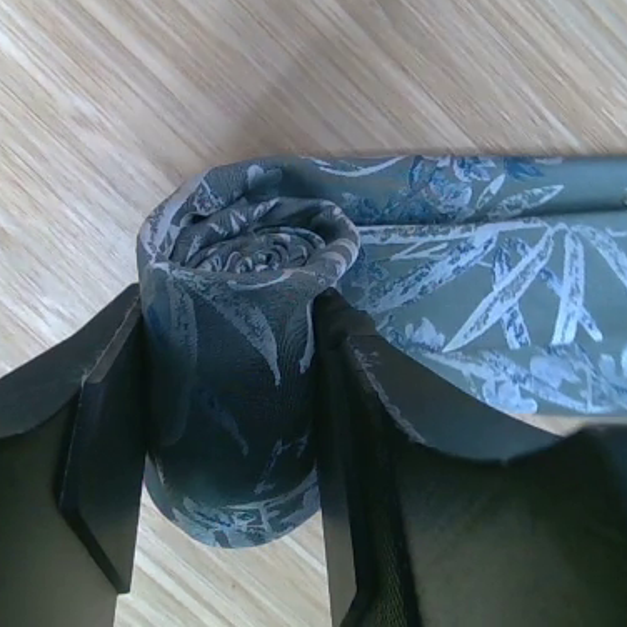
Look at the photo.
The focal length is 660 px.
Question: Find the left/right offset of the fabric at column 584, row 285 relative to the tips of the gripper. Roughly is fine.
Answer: 9 centimeters right.

